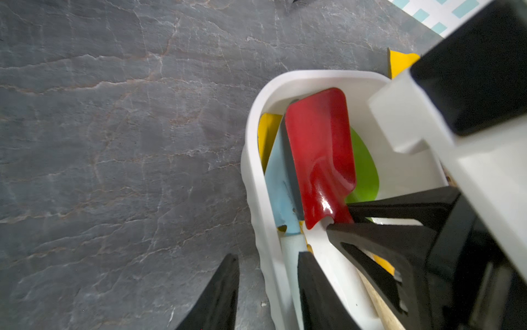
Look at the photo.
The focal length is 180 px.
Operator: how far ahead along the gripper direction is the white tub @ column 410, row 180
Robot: 0.088 meters
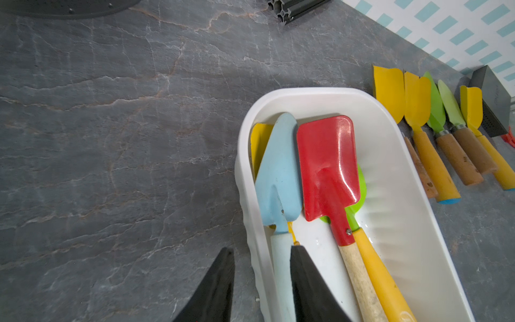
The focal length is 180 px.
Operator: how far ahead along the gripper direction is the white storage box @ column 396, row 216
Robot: 0.081 meters
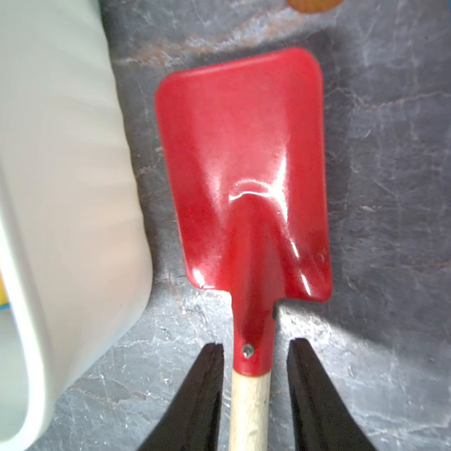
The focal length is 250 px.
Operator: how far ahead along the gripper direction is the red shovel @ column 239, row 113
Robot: 0.037 meters
